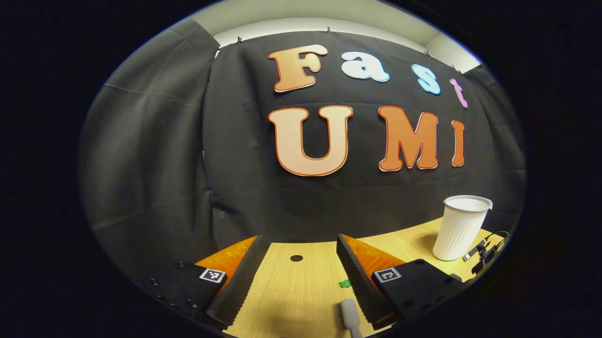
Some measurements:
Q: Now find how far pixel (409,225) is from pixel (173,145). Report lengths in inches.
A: 46.3 inches
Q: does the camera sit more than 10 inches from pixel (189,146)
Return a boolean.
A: true
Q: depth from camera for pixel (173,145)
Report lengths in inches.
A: 15.0 inches
